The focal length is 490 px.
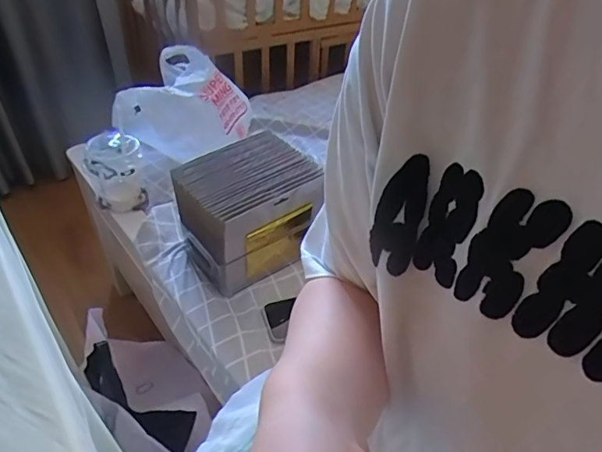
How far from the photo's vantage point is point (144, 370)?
0.91 m

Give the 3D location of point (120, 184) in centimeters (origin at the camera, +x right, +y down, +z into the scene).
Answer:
(-32.6, -7.5, 88.6)

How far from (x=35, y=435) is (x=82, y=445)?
23 millimetres

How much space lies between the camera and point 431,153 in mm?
256

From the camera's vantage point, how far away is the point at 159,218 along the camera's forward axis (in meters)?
0.87

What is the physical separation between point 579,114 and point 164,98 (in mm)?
902

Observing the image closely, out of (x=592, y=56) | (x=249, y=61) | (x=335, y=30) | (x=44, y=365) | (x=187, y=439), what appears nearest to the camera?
(x=592, y=56)

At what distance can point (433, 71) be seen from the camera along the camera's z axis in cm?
24.0

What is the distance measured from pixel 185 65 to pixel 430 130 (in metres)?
1.00

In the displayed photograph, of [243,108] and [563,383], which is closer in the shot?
[563,383]

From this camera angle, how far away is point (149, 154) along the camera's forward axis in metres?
1.03

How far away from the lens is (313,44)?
5.397 ft

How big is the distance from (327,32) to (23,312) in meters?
1.56

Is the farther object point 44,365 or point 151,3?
point 151,3

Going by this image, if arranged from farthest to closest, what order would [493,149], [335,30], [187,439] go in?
[335,30] > [187,439] > [493,149]

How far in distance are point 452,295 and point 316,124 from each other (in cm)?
101.3

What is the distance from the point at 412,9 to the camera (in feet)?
0.78

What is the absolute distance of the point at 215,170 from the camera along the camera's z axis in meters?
0.75

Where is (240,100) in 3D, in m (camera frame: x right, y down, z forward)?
(-0.135, -0.282, 1.097)

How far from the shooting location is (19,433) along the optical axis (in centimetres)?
23.0

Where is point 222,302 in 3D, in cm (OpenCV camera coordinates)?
(-12.1, 11.9, 75.9)

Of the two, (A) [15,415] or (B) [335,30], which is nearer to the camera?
(A) [15,415]
